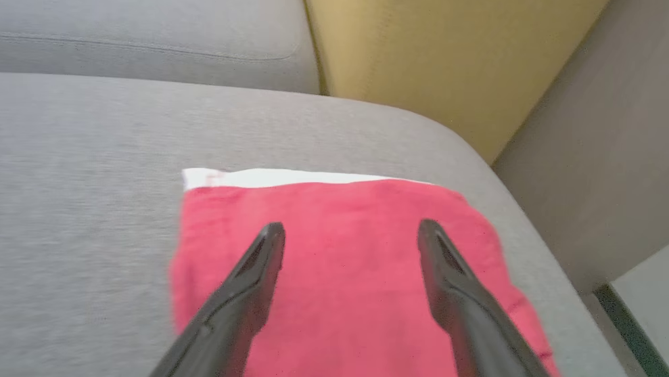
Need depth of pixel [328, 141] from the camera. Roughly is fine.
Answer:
~27 centimetres
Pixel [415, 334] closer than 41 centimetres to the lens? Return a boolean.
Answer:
True
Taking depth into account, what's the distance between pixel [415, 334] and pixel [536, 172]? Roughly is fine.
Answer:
~46 centimetres
